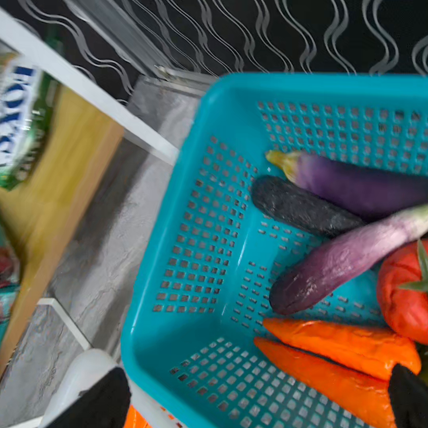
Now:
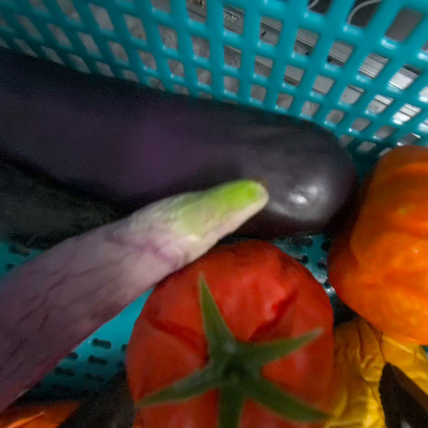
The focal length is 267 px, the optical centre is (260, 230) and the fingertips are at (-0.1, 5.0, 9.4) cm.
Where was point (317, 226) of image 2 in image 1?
out of view
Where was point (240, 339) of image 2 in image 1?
out of view
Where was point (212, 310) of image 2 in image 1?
[423, 255]
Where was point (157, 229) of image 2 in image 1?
[404, 217]
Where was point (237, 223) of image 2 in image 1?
out of view
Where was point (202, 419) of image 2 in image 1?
[422, 303]
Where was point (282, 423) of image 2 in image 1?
out of view
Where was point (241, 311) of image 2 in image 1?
out of view
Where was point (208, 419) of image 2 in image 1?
[425, 304]
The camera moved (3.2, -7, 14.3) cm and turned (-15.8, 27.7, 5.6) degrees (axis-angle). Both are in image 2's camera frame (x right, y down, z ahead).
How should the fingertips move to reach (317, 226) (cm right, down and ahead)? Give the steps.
Same point in image 1: out of view, so can't triangulate
Depth ~ 10.0 cm
Right of the camera = (x - centre x) * depth / focal length = (317 - 260) * 10.0 / 267 = 2.1 cm
Down from the camera = (y - centre y) * depth / focal length = (226 - 230) * 10.0 / 267 = -0.1 cm
Offset = (right, down, depth) - fingertips = (2.1, -0.1, 10.0) - (-0.1, 5.0, 9.4) = (2.2, -5.1, 0.6) cm
Between the fingers? no
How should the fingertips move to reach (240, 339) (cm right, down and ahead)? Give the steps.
Same point in image 1: out of view, so can't triangulate
Depth ~ 8.0 cm
Right of the camera ~ -0.6 cm
Down from the camera ~ 3.1 cm
Offset = (right, down, depth) - fingertips = (-0.6, 3.1, 8.0) - (-0.1, 5.0, 9.4) = (-0.5, -1.9, -1.4) cm
Between the fingers? no
